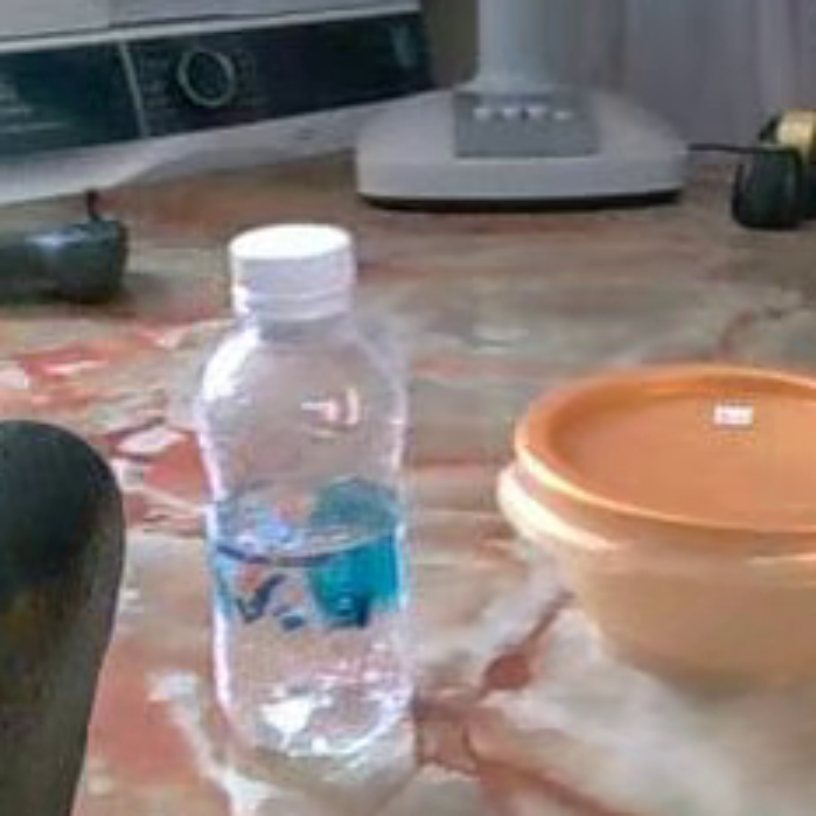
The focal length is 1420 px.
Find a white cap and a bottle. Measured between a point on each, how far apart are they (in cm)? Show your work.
White cap: pixel (295, 267), depth ≈ 33.2 cm
Bottle: pixel (302, 408), depth ≈ 33.8 cm
Offset in the image plane ≈ 3.3 cm
Depth offset = 33.8 − 33.2 = 0.6 cm
Total distance = √(offset in the image plane² + depth offset²) = √(3.3² + 0.6²) = 3.4 cm
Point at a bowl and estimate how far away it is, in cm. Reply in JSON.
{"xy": [723, 583], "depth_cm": 36.7}
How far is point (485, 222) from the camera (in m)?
0.948
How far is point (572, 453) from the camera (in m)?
0.427
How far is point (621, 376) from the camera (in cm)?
47.5
